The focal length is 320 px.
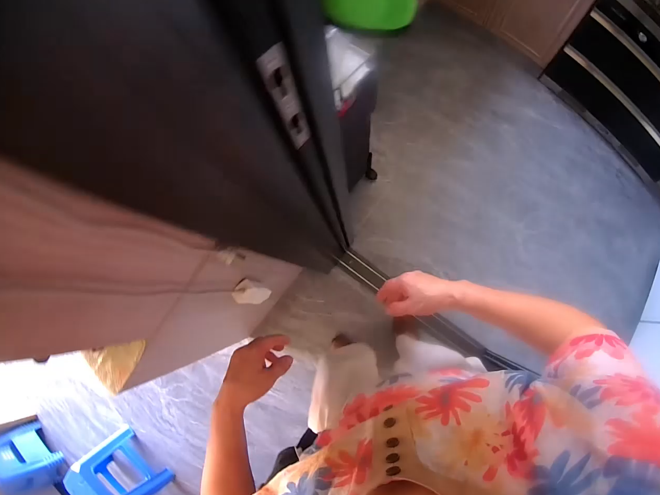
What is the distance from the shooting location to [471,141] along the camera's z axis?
1.196 m

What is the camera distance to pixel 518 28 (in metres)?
0.951

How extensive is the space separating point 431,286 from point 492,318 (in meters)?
0.093

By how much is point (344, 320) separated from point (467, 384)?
3.242ft

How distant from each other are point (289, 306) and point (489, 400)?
3.483ft

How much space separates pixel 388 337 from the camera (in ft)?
3.942

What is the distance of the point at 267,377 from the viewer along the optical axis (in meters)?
0.387

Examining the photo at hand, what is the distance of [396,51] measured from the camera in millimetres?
1162

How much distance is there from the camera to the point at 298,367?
117.7 centimetres

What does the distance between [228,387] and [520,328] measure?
37.0 cm

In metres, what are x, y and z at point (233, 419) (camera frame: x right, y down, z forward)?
(-0.122, 0.215, 0.349)

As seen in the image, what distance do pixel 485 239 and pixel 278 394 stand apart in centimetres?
102.1

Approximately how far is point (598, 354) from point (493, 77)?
1.382 m

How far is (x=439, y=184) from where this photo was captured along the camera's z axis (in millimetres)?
1225

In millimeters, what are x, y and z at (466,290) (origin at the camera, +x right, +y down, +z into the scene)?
(175, 57, 385)

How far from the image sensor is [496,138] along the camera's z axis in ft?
3.868

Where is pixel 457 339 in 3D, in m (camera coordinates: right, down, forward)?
(0.495, 0.366, 1.155)

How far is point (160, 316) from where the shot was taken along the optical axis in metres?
0.456
